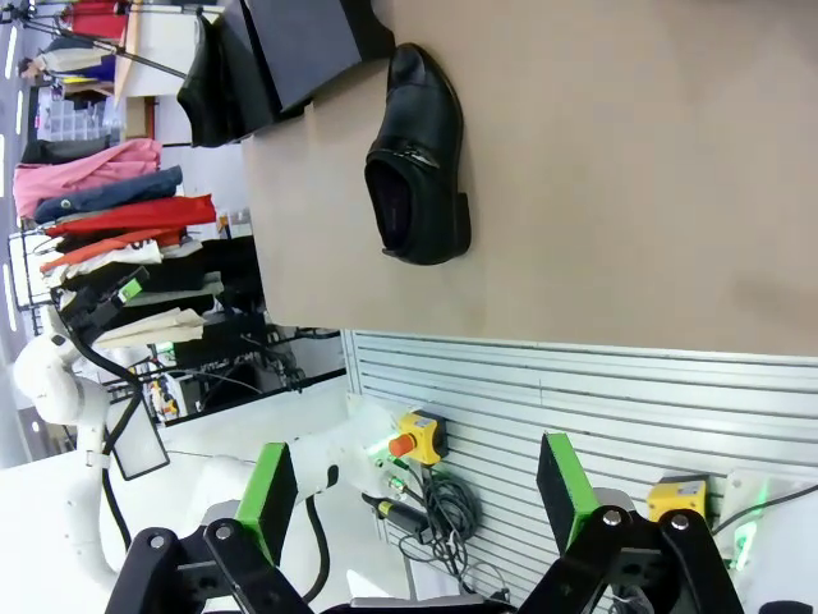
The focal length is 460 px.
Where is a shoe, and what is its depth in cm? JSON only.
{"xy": [413, 159], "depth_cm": 46.5}
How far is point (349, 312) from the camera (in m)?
0.754
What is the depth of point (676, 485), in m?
0.487
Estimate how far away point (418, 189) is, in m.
0.464
